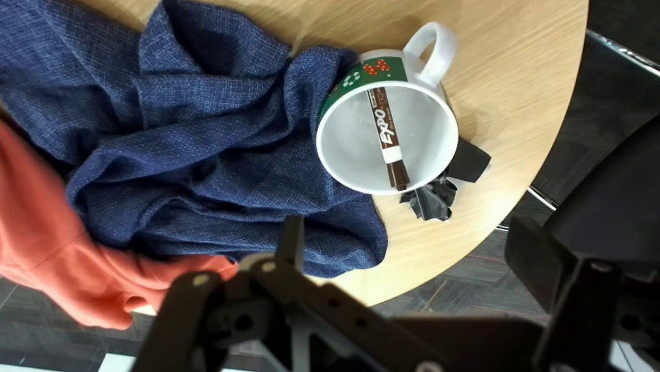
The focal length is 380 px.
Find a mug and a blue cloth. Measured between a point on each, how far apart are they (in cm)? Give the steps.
Mug: at (390, 68), depth ≈ 29.6 cm
Blue cloth: at (172, 107), depth ≈ 36.9 cm
Difference across the image ≈ 20.1 cm
Depth difference = 36.9 - 29.6 = 7.3 cm
Straight-line distance = √(difference across the image² + depth difference²) = √(20.1² + 7.3²) = 21.4 cm
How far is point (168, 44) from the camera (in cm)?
32.1
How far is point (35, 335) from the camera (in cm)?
244.6
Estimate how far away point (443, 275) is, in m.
1.867
